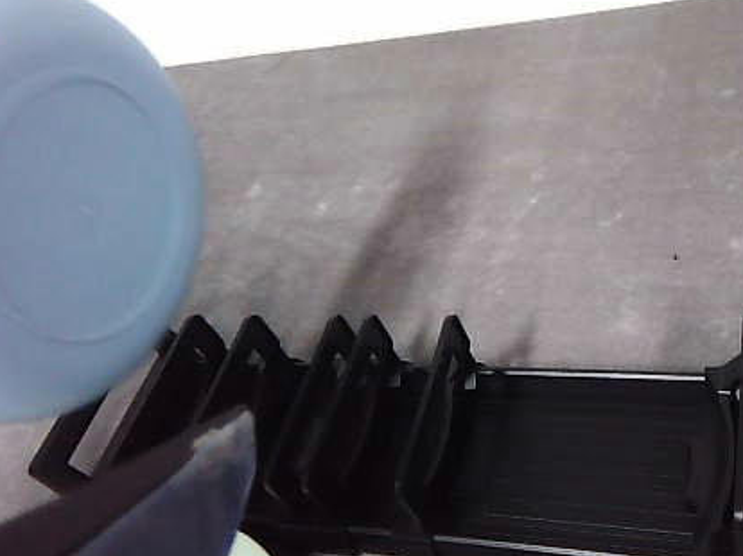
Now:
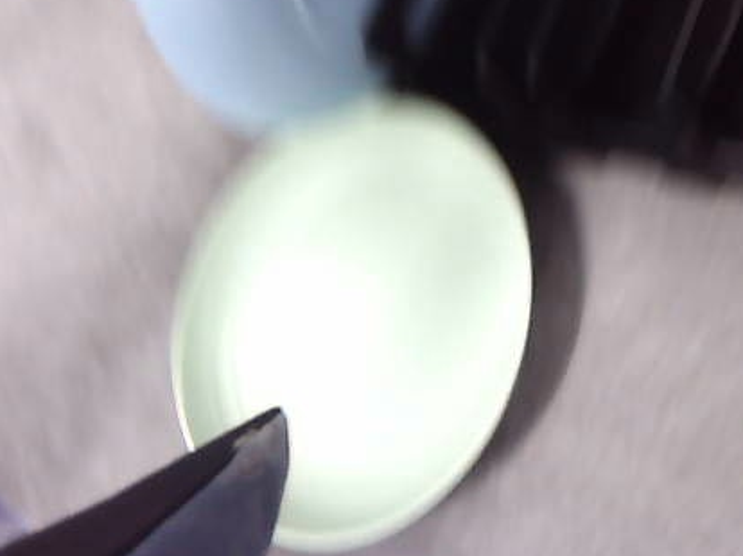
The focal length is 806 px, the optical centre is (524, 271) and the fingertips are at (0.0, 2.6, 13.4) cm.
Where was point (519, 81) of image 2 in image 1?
[292, 501]
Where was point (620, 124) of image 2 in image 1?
[365, 531]
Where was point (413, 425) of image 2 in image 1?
out of view
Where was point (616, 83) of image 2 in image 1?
[363, 500]
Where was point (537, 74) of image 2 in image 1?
[307, 492]
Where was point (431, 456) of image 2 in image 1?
out of view
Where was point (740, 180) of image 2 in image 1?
out of view
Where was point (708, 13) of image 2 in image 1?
[420, 446]
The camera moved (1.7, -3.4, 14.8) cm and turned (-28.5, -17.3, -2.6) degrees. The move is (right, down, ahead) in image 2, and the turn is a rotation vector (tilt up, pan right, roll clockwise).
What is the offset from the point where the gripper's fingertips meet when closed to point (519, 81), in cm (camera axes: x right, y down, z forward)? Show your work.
Same point in image 1: (292, 501)
Lens distortion: small, but the parallax is too slight for a reliable depth
Estimated depth ≈ 30.4 cm
Right of the camera = (x − centre x) × depth / focal length = (519 − 524) × 30.4 / 806 = -0.2 cm
Down from the camera = (y − centre y) × depth / focal length = (81 − 271) × 30.4 / 806 = -7.2 cm
From the fingertips = (right, down, depth) − fingertips = (-0.2, -7.2, 30.4) − (0.0, 2.6, 13.4) = (-0.2, -9.8, 17.0) cm
Is that point where the fingertips would close? no
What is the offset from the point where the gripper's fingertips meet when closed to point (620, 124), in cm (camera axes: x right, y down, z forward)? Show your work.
Same point in image 1: (365, 531)
Lens distortion: small
Without the rotation = (365, 531) rotated by (28.5, 17.3, 2.6) degrees = (615, 115)
Shift in y = 115 − 124 = -9 px, too small to triangulate
Estimated depth ≈ 32.2 cm
Right of the camera = (x − centre x) × depth / focal length = (620 − 524) × 32.2 / 806 = 3.8 cm
Down from the camera = (y − centre y) × depth / focal length = (124 − 271) × 32.2 / 806 = -5.9 cm
From the fingertips = (right, down, depth) − fingertips = (3.8, -5.9, 32.2) − (0.0, 2.6, 13.4) = (3.8, -8.5, 18.8) cm
Is that point where the fingertips would close? no
